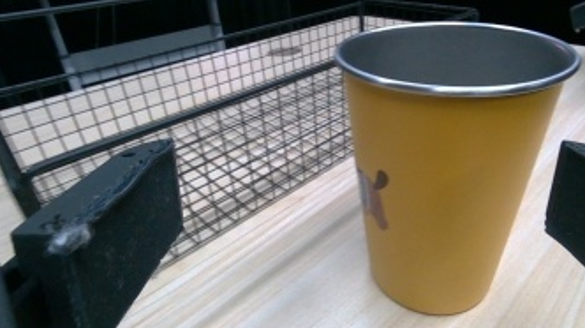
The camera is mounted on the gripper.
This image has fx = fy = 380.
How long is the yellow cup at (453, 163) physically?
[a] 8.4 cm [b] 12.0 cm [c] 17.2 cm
[b] 12.0 cm
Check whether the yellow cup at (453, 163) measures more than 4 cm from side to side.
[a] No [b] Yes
[b] Yes
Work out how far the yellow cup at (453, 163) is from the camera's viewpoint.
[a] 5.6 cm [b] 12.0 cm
[b] 12.0 cm
